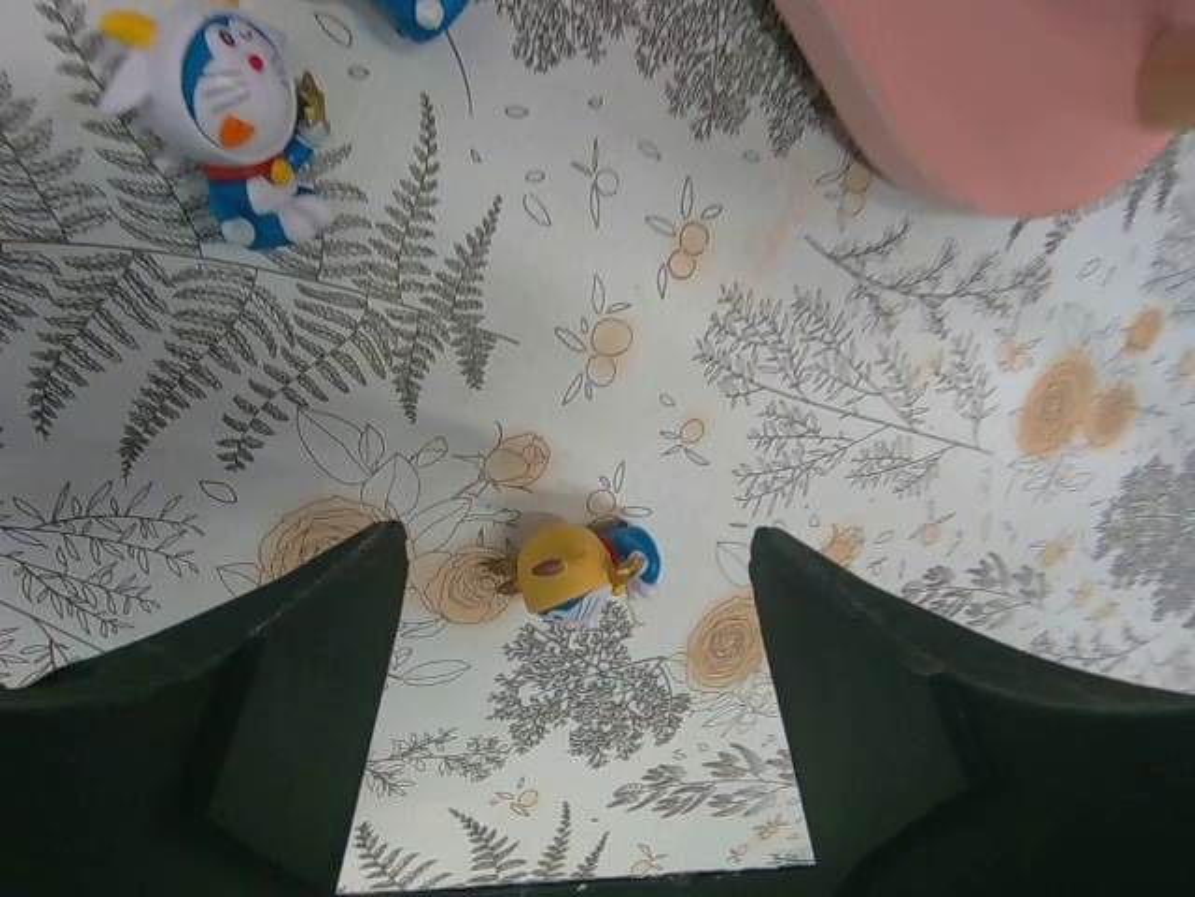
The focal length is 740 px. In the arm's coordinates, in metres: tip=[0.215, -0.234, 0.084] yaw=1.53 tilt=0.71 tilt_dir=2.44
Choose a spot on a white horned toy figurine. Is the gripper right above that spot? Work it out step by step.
White horned toy figurine: at (206, 75)
Going straight down, the gripper lands at: (471, 453)
Error right in the picture ≈ -0.055 m
Error up in the picture ≈ 0.087 m
Picture right, in the arm's axes = (cos(yaw), sin(yaw)) = (cos(1.53), sin(1.53)) = (0.041, 0.999)
Picture up, in the arm's axes = (-sin(yaw), cos(yaw)) = (-0.999, 0.041)
Move = error right * picture right + error up * picture up = -0.055 * (0.041, 0.999) + 0.087 * (-0.999, 0.041) = (-0.089, -0.051) m
Target = tip + move = (0.215, -0.234) + (-0.089, -0.051) = (0.126, -0.285) m
Length of the move = sqrt((-0.089)^2 + (-0.051)^2) = 0.103 m
Lined up (within 0.02 m)? 0.103 >= 0.02, so no
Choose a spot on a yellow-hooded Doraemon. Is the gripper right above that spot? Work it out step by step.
Yellow-hooded Doraemon: at (570, 565)
Going straight down, the gripper lands at: (471, 453)
Error right in the picture ≈ 0.017 m
Error up in the picture ≈ -0.026 m
Picture right, in the arm's axes = (cos(yaw), sin(yaw)) = (cos(1.53), sin(1.53)) = (0.041, 0.999)
Picture up, in the arm's axes = (-sin(yaw), cos(yaw)) = (-0.999, 0.041)
Move = error right * picture right + error up * picture up = 0.017 * (0.041, 0.999) + (-0.026) * (-0.999, 0.041) = (0.027, 0.016) m
Target = tip + move = (0.215, -0.234) + (0.027, 0.016) = (0.242, -0.218) m
Length of the move = sqrt(0.027^2 + 0.016^2) = 0.031 m
Lined up (within 0.02 m)? 0.031 >= 0.02, so no
